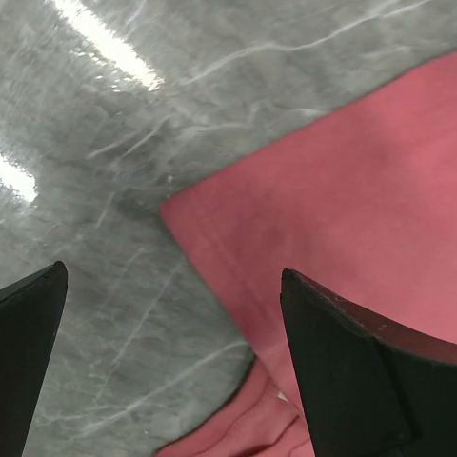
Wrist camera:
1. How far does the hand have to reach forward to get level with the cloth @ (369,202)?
62mm
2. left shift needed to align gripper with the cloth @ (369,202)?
No
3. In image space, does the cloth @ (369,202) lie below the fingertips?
No
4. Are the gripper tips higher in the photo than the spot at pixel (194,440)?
Yes
